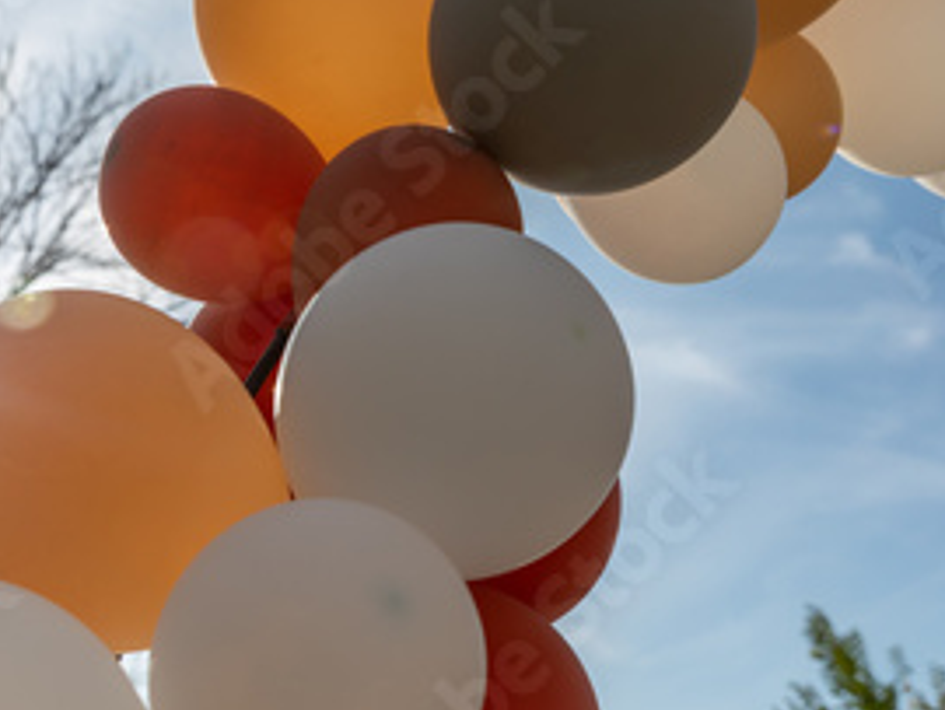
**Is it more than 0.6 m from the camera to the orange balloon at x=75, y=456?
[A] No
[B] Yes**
[B] Yes

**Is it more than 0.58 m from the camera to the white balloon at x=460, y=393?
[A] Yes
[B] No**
[A] Yes

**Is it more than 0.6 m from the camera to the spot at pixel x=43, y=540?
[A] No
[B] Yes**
[B] Yes

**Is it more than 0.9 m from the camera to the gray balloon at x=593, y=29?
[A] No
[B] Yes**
[B] Yes

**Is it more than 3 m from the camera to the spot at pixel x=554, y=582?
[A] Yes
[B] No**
[B] No

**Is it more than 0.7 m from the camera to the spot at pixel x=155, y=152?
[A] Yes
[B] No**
[A] Yes

